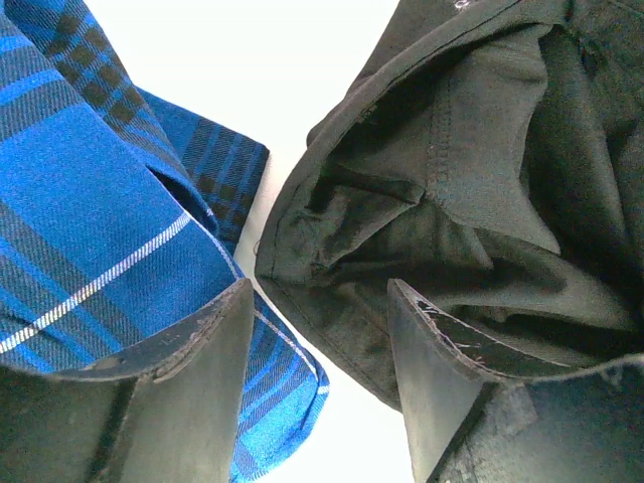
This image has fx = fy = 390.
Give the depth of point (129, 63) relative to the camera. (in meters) It's 0.175 meters away.
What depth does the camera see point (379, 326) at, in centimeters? The depth is 17.6 centimeters.
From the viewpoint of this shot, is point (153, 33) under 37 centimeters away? yes
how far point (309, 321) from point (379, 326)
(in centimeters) Roughly 3.2 centimeters.
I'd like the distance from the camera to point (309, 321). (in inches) Around 6.8 inches.
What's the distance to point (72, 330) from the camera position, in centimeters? About 11.7 centimeters.
